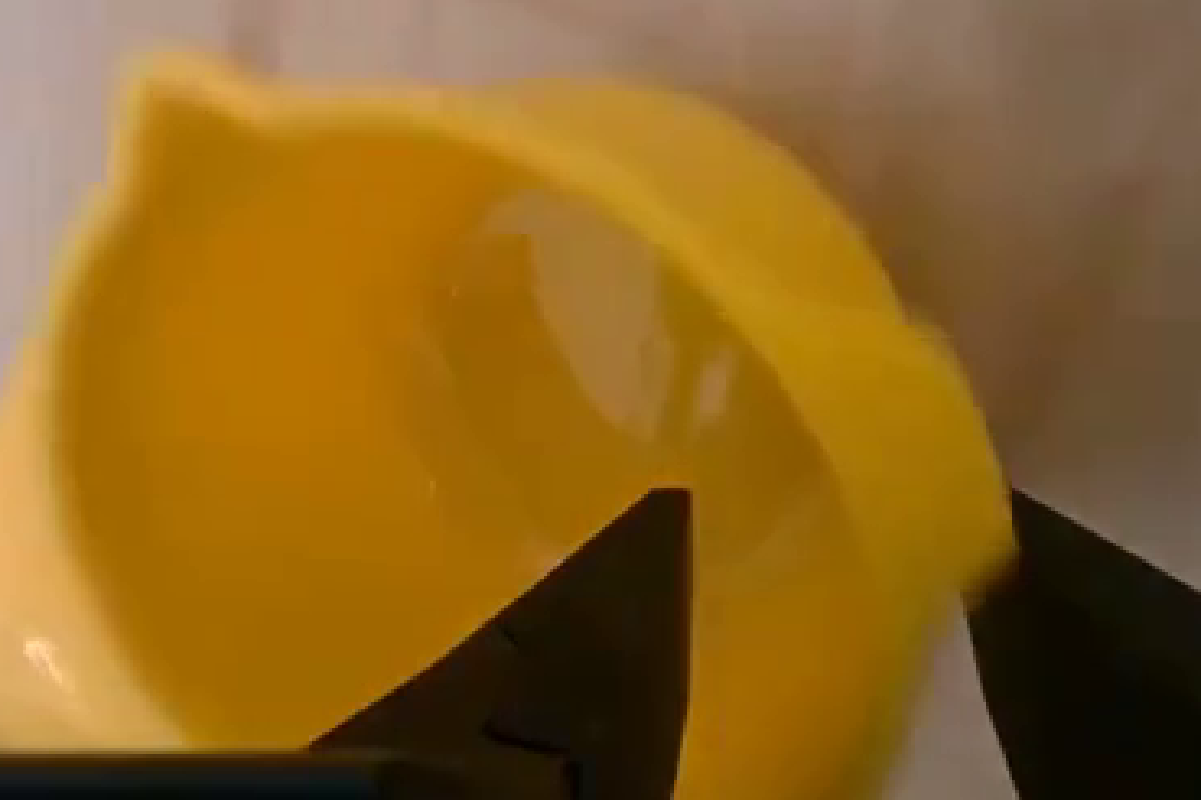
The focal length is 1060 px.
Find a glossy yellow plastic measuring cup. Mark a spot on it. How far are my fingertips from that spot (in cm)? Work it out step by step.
Where the fingertips would meet: pixel (831, 545), depth ~ 11.0 cm
Glossy yellow plastic measuring cup: pixel (447, 313), depth ~ 12.0 cm
Ahead = object depth - fingertip depth = 12.0 - 11.0 = 1.0 cm
Right of the fingertips ~ -4.3 cm
Down from the fingertips ~ -2.4 cm
Distance = sqrt(ahead**2 + right**2 + down**2) = sqrt(1.0**2 + (-4.3)**2 + (-2.4)**2) = 5.0 cm
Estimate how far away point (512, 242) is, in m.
0.116
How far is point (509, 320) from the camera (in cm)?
11.9
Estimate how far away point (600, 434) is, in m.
0.121
